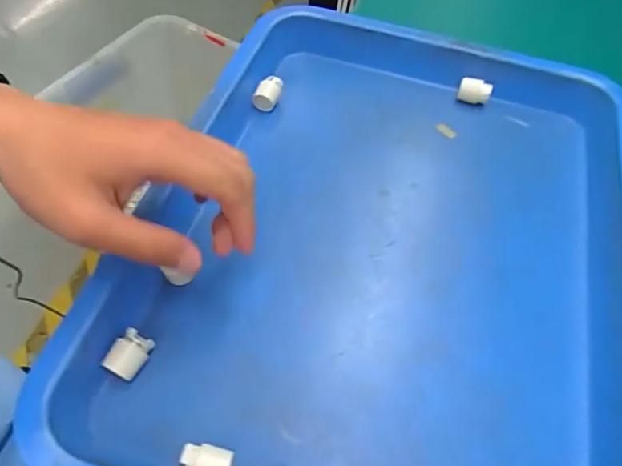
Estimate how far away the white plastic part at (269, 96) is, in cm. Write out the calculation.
Endpoints: (276, 75), (259, 111)
Real size ≈ 3.5 cm
Apparent size = √((276 - 259)² + (111 - 75)²) = 40 px
Focal length ≈ 480 px
Distance from the camera = focal length × real size / apparent size = 480 × 3.5 / 40 = 42.0 cm
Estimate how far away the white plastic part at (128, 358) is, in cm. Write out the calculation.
Endpoints: (140, 334), (115, 376)
Real size ≈ 3.0 cm
Apparent size = √((140 - 115)² + (376 - 334)²) = 49 px
Distance from the camera = focal length × real size / apparent size = 480 × 3.0 / 49 = 29.4 cm
